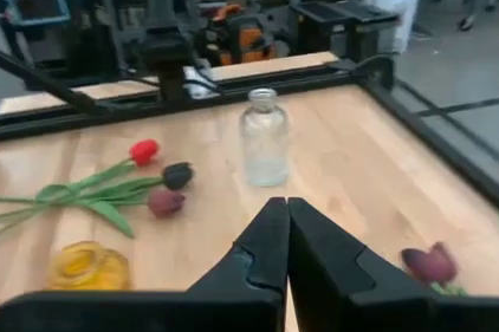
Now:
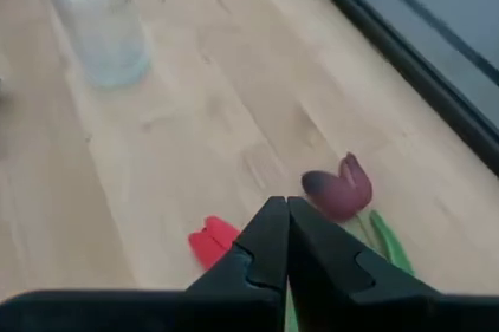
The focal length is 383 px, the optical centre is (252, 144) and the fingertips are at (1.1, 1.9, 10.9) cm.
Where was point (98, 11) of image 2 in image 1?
[268, 135]
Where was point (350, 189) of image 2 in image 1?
[438, 262]
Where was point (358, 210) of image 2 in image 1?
[445, 279]
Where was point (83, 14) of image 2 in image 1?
[258, 137]
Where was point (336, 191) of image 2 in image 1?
[427, 262]
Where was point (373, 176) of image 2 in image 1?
[458, 260]
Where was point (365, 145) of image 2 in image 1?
[453, 242]
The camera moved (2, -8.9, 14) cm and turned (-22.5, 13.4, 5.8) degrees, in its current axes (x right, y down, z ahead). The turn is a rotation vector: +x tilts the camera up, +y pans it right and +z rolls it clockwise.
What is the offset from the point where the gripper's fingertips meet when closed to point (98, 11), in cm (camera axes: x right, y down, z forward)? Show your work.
Match in image 1: (268, 135)
Lens distortion: small
Without the rotation = (268, 135) rotated by (22.5, -13.4, -5.8) degrees = (164, -24)
Shift in x = 164 − 98 = 66 px
Pixels from centre = 164 − 252 = -88 px
Depth = (focal length × move right − pixels from centre × move ahead) / shift = (383 × 2 − (-88) × 14) / 66 = (766 − (-1232)) / 66 = 1998 / 66 = 30.3 cm
Right of the camera ≈ -12.3 cm
Down from the camera ≈ -10.7 cm
From the fingertips = (right, down, depth) − fingertips = (-12.3, -10.7, 30.3) − (1.1, 1.9, 10.9) = (-13.4, -12.6, 19.4) cm
Is that point where the fingertips would close? no
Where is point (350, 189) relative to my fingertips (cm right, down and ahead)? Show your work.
Match in image 1: (438, 262)
Lens distortion: small
Without the rotation = (438, 262) rotated by (22.5, -13.4, -5.8) degrees = (335, 92)
Shift in y = 92 − 189 = -97 px
Pixels from centre = 92 − 144 = -52 px
Depth = (focal length × move down − pixels from centre × move ahead) / shift = (383 × (-8.9) − (-52) × 14) / (-97) = (-3408.7 − (-728)) / (-97) = -2680.7 / (-97) = 27.6 cm
Right of the camera = (x − centre x) × depth / focal length = (350 − 252) × 27.6 / 383 = 7.1 cm
Down from the camera = (y − centre y) × depth / focal length = (189 − 144) × 27.6 / 383 = 3.2 cm
From the fingertips = (right, down, depth) − fingertips = (7.1, 3.2, 27.6) − (1.1, 1.9, 10.9) = (6.0, 1.3, 16.7) cm
Is that point where the fingertips would close? no
